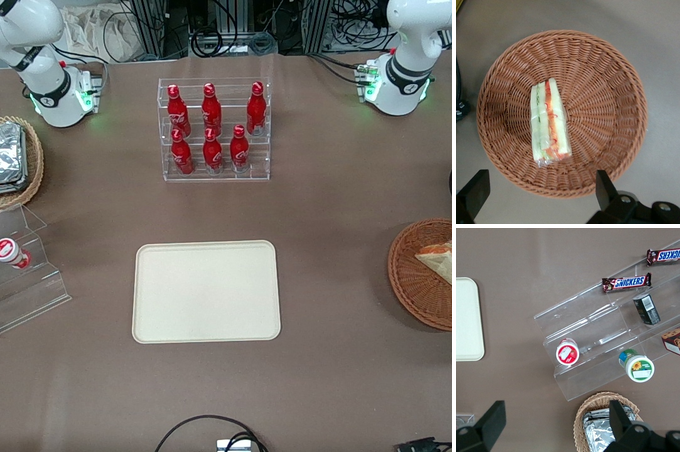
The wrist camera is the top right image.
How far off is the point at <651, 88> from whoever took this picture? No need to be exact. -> 37 centimetres
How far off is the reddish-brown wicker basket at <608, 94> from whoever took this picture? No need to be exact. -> 35 centimetres
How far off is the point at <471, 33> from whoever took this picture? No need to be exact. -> 35 centimetres
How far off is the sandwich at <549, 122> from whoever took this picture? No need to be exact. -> 27 centimetres
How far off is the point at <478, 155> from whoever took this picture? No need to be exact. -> 37 centimetres
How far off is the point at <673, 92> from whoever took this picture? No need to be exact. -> 37 centimetres
